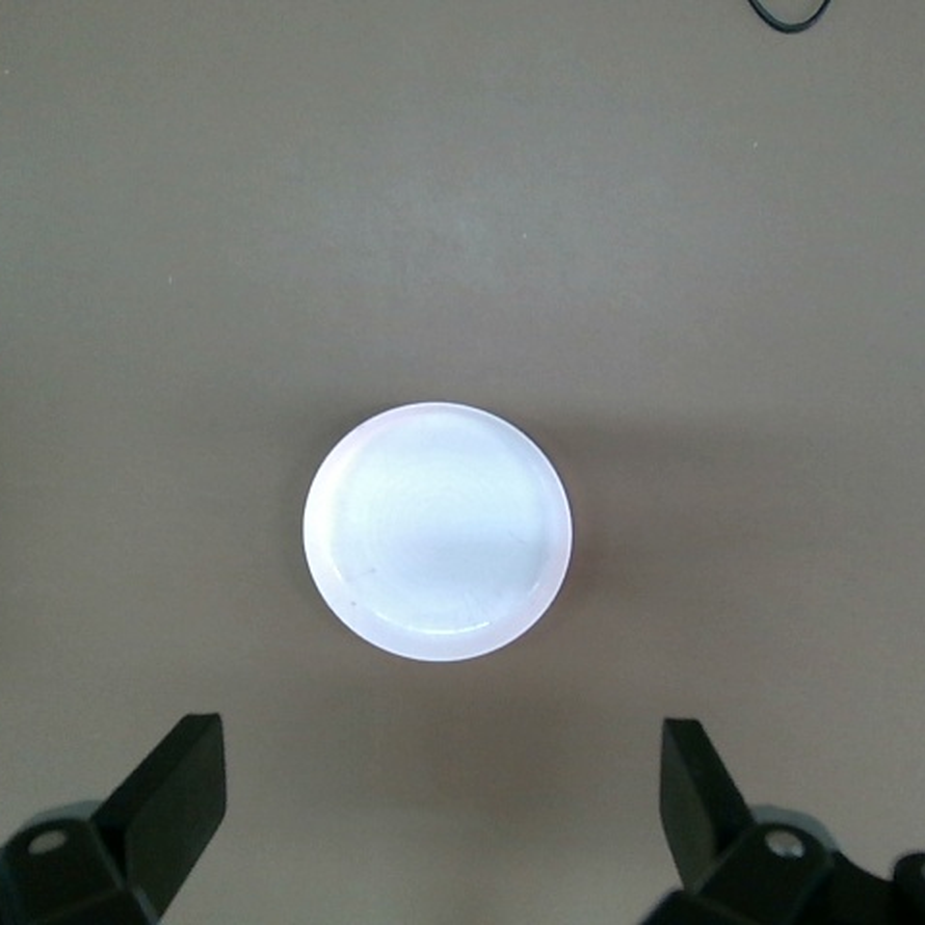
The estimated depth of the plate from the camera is 528 millimeters.
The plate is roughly 185 millimeters across.
